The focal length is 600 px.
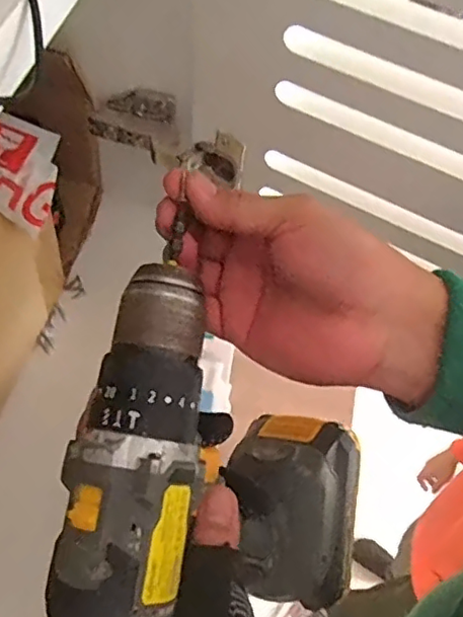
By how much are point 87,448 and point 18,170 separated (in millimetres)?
198

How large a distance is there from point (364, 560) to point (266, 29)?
1.941 metres

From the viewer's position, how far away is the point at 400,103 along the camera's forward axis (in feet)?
1.020

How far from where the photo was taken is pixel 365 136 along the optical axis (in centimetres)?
33.9

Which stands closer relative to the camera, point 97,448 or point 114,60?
point 97,448

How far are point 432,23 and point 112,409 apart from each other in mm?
226

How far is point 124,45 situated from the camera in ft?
1.343

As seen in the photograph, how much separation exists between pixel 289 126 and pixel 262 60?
0.044 m

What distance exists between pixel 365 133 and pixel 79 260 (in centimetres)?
25.2

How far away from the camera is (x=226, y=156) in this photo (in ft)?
1.339

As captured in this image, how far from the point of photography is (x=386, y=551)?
195.0 cm

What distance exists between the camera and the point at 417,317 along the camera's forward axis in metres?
0.282

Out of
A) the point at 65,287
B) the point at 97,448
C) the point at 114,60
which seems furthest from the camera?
the point at 65,287

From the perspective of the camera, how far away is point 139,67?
41.7 cm

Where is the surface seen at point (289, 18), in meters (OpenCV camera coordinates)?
(0.030, -0.149, 0.305)

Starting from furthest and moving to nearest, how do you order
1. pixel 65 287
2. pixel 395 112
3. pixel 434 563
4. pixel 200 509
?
pixel 434 563
pixel 65 287
pixel 395 112
pixel 200 509

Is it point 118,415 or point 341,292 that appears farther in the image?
point 341,292

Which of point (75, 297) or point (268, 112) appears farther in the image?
point (75, 297)

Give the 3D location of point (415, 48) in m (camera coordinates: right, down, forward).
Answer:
(0.088, -0.125, 0.284)

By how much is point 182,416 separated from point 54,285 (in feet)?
0.777

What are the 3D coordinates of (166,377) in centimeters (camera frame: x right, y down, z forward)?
(-2.8, 3.0, 25.9)

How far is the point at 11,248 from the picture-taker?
1.220 ft

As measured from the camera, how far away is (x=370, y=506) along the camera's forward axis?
198.3 centimetres
